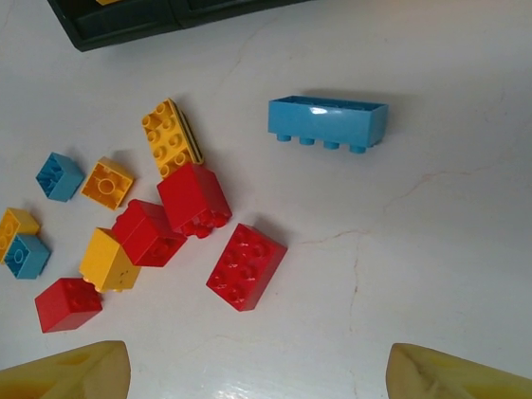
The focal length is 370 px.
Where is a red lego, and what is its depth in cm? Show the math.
Pixel: (247, 266)
Edges: (226, 301), (264, 235)
Size in pixels = √((264 - 226)² + (301 - 235)²) = 76 px
Real size ≈ 4.8 cm
Depth = focal length · real size / size in pixels = 370 · 4.8 / 76 = 23.4 cm
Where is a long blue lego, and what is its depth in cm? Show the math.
Pixel: (328, 122)
Edges: (269, 119), (385, 129)
Size in pixels = √((385 - 269)² + (129 - 119)²) = 116 px
Real size ≈ 6.8 cm
Depth = focal length · real size / size in pixels = 370 · 6.8 / 116 = 21.7 cm
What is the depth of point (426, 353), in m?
0.084
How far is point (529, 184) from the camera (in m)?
0.186
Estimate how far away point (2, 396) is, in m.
0.070
